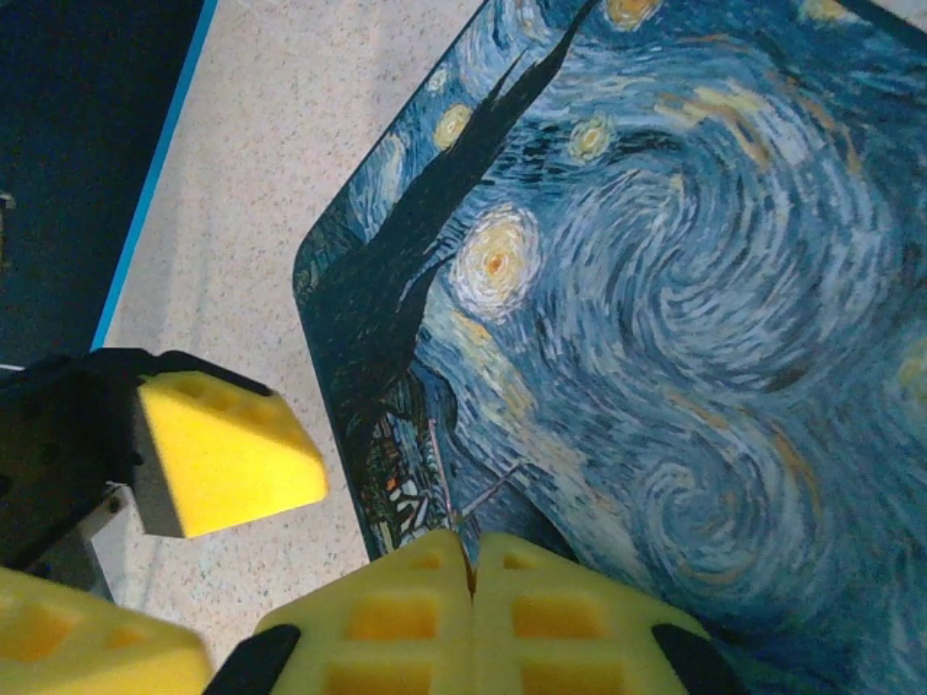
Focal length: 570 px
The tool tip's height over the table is 0.083 meters.
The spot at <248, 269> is 0.000 meters above the table.
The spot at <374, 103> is 0.000 meters above the table.
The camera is 0.158 meters above the table.
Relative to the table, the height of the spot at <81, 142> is 0.052 meters.
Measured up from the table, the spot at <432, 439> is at 0.075 meters.
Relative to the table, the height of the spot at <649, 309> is 0.074 meters.
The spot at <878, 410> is 0.075 meters above the table.
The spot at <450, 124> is 0.076 meters above the table.
